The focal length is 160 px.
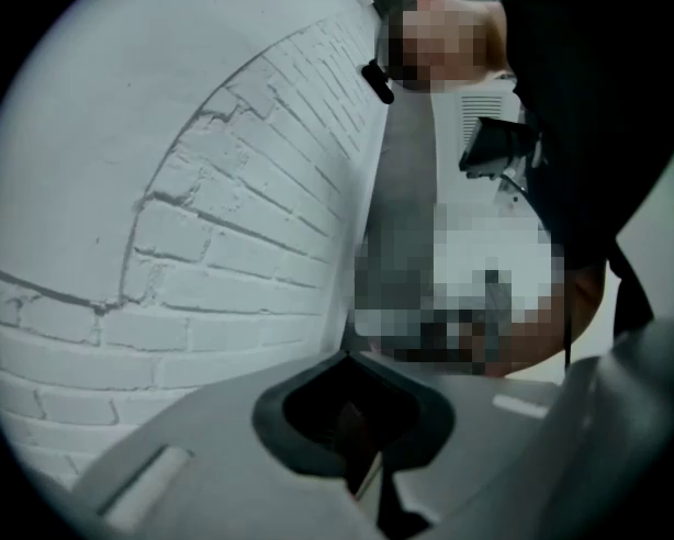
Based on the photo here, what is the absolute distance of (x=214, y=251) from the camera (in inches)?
8.05

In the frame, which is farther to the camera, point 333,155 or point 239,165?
point 333,155

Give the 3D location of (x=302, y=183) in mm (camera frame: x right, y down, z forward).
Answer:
(-71, -180, 319)

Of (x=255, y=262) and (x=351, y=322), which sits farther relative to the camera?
(x=351, y=322)

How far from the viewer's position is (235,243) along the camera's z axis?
0.229 meters

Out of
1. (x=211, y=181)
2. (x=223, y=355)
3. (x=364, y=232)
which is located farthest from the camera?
(x=364, y=232)

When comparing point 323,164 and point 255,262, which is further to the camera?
point 323,164

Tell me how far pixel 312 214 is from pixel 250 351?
30.6cm

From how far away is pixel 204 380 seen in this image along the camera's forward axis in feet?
0.628

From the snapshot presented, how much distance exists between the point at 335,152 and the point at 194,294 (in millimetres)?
441

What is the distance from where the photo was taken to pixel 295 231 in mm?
324

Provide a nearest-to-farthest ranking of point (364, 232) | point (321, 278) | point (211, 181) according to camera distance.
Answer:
point (211, 181) → point (321, 278) → point (364, 232)

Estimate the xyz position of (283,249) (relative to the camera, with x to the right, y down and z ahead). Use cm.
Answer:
(-10.2, -3.9, 30.6)

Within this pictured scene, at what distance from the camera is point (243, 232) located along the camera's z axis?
237mm

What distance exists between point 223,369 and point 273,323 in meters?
0.125

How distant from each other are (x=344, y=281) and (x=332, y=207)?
0.679 feet

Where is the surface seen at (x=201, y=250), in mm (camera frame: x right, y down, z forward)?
(-186, -27, 189)

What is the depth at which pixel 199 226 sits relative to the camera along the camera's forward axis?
0.596 feet

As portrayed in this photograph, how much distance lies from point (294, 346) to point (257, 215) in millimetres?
290

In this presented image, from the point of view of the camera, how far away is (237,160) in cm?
20.7

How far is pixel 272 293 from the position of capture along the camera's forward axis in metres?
0.297

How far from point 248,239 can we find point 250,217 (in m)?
0.036

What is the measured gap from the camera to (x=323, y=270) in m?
0.408
